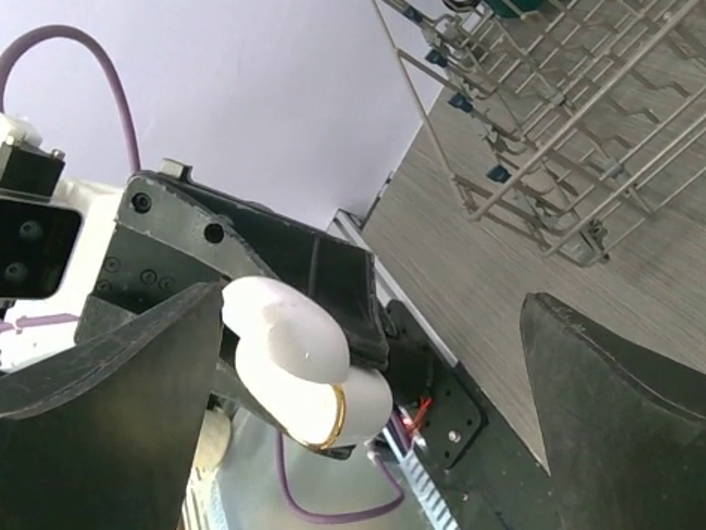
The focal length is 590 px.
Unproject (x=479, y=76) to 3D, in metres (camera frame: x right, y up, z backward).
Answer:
(0.132, 0.196, -0.594)

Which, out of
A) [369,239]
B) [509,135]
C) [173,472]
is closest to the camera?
[173,472]

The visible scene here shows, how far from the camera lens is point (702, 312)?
396mm

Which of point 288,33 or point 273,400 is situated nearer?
point 273,400

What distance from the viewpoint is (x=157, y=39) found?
2.087 ft

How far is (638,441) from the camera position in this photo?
0.08 meters

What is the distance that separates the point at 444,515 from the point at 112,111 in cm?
54.8

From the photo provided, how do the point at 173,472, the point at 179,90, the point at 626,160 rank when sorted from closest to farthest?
the point at 173,472, the point at 626,160, the point at 179,90

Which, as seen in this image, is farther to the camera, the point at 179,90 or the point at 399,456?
the point at 179,90

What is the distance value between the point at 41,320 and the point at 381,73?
49.5 centimetres

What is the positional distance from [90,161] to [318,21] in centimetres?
31.3

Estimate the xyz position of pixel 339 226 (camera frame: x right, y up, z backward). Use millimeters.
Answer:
(-18, 56, -828)

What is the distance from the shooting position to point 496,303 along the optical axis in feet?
1.82

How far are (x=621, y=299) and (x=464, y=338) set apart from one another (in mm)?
170

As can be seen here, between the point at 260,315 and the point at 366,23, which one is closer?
the point at 260,315

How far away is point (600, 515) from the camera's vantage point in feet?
0.32

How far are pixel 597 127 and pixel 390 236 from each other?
29.5 cm

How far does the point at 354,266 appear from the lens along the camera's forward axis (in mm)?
236

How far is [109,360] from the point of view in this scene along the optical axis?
0.10 m

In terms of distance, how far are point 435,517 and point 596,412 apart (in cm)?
49.9

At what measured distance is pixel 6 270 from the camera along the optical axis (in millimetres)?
234

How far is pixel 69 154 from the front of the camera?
66.8 centimetres

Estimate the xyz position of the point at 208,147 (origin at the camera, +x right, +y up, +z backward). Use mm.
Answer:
(-177, 146, -720)
